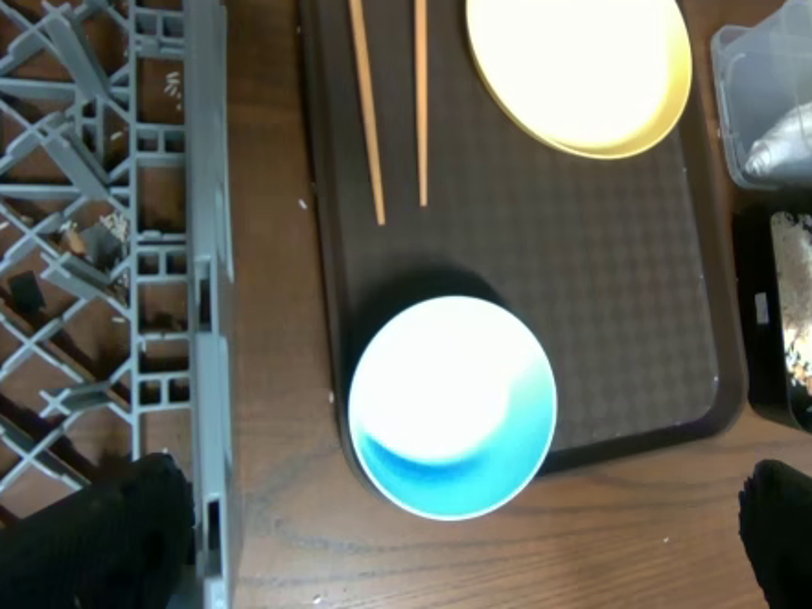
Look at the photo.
Input: How far must you still advance to be level with the yellow plate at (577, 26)?
Output: About 0.411 m.
Input: How far left/right must the TCP travel to sit in line with the yellow plate?
Output: 0.083 m to the right.
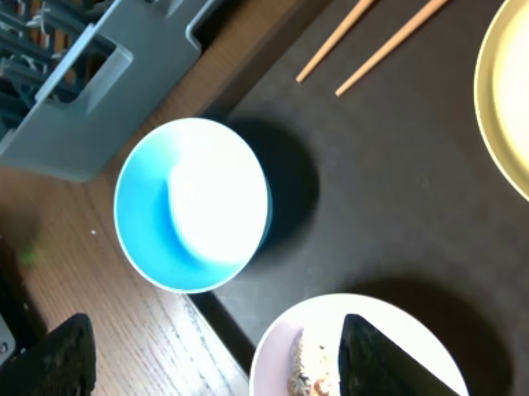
Input: How far must you still advance to be level with the black tray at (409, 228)?
Output: About 0.180 m.
Input: How far left/right must the TCP travel to sit in line with the black tray?
Output: 0.126 m to the right.
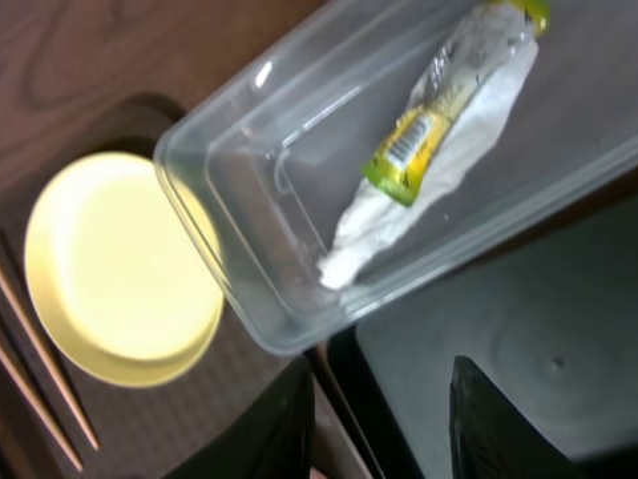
Input: How far must you still advance to be level with the white napkin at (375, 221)?
Output: About 0.194 m.
Input: How far left/right must the TCP travel to sit in line with the yellow plate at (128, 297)?
Output: 0.209 m to the left.
